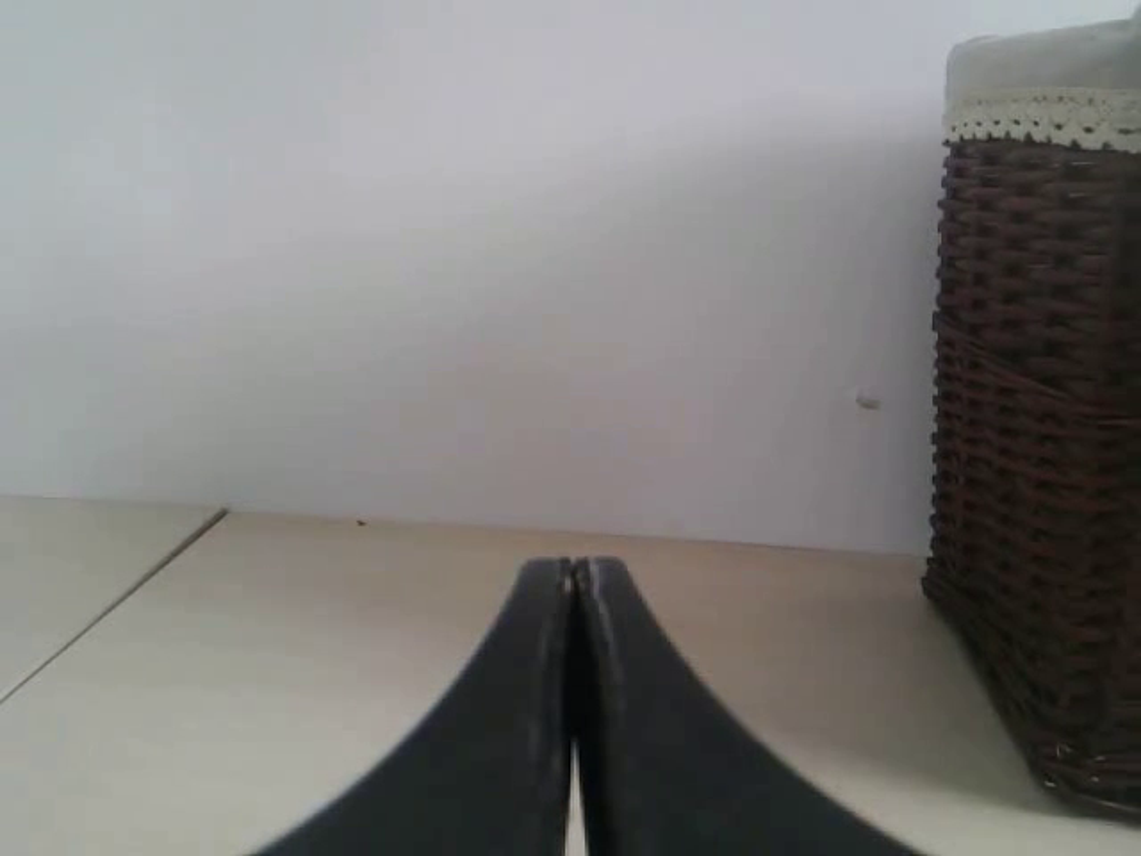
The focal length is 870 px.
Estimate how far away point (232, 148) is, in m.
0.635
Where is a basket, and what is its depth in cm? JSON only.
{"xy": [1036, 543], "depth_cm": 43.2}
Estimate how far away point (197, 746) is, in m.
0.464
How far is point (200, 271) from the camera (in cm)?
67.0
